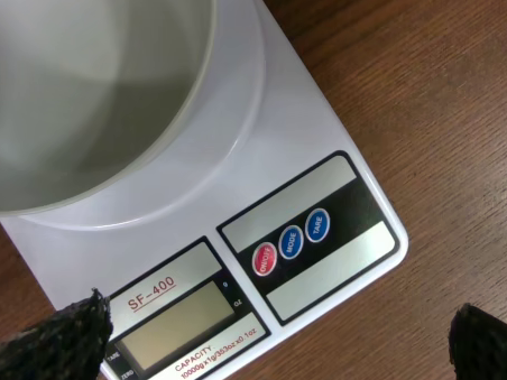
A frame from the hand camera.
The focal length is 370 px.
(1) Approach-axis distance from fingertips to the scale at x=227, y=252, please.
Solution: Approx. 2.6 inches
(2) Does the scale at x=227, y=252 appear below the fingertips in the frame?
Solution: No
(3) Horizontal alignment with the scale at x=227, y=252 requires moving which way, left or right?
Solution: Left
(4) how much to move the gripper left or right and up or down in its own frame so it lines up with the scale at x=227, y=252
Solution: 1.0 inches to the left; 1.0 inches down
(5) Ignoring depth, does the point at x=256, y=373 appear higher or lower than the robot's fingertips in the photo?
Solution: Lower
